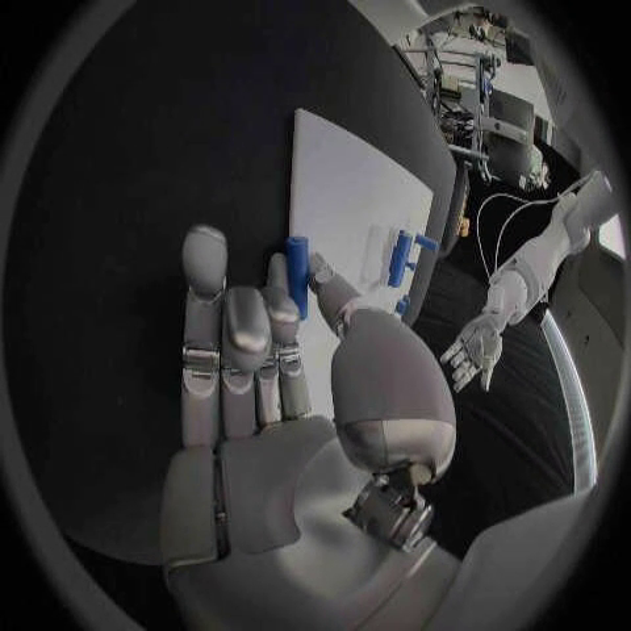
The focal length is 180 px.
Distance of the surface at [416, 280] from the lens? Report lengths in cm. That's 45.9 cm.
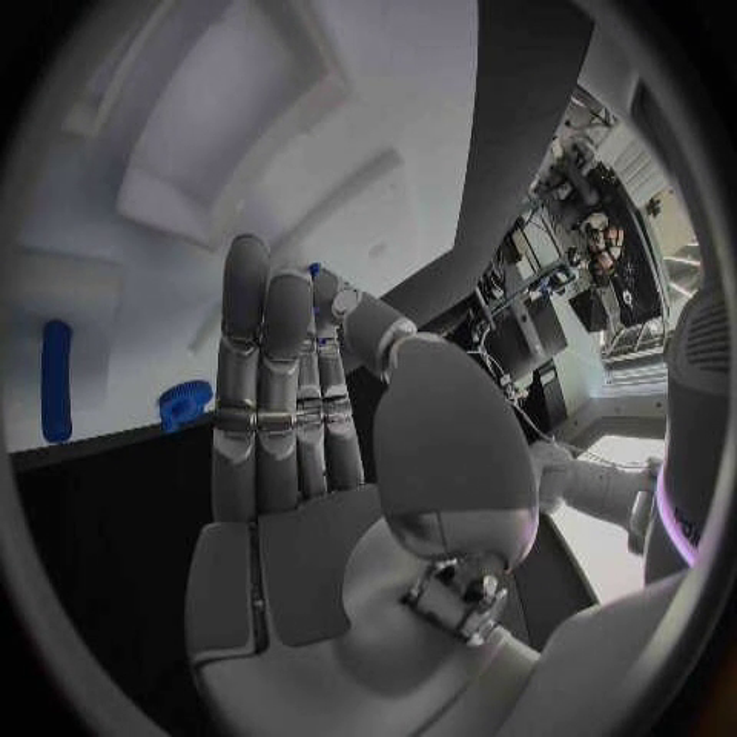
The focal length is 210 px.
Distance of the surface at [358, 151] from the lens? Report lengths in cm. That's 7.4 cm.
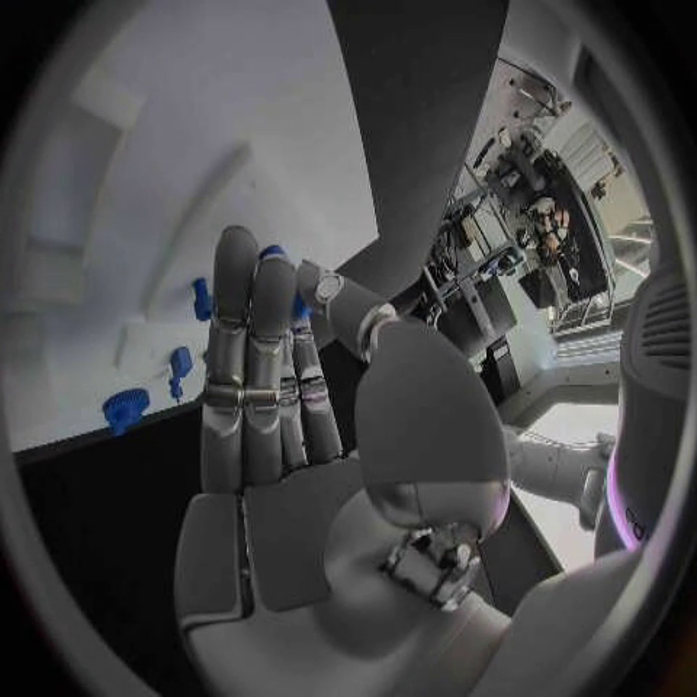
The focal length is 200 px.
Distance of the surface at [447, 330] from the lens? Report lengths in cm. That's 115.5 cm.
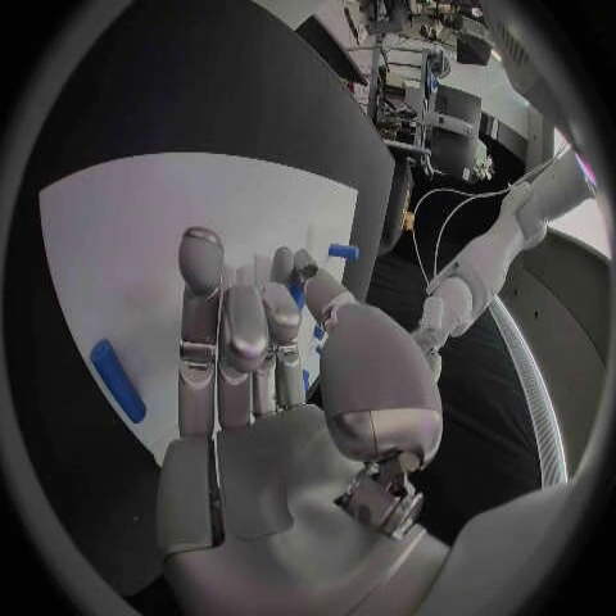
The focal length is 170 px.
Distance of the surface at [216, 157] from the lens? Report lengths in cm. That's 9.1 cm.
